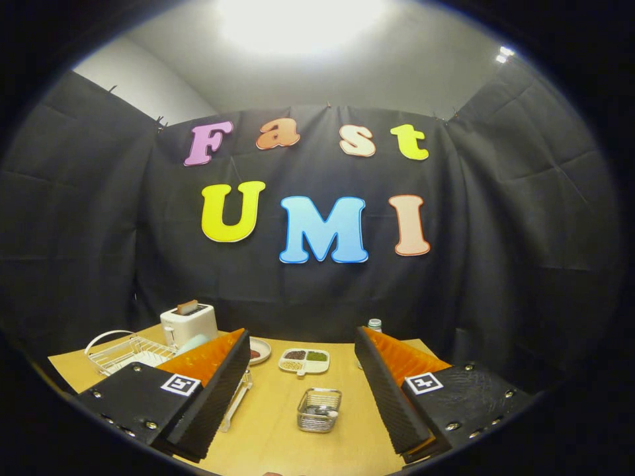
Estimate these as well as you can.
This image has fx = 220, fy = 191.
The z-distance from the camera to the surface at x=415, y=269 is 84.0 cm.
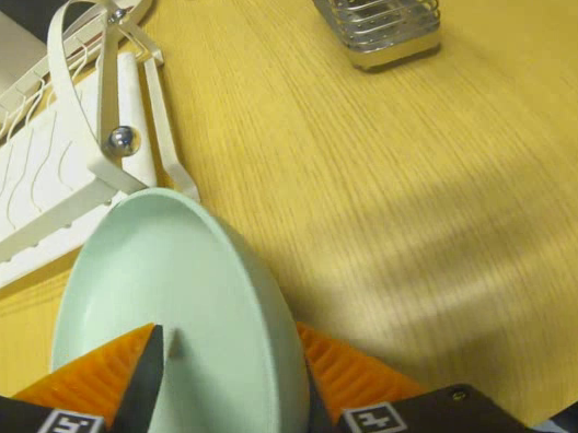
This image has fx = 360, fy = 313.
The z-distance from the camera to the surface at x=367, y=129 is 20.5 cm.
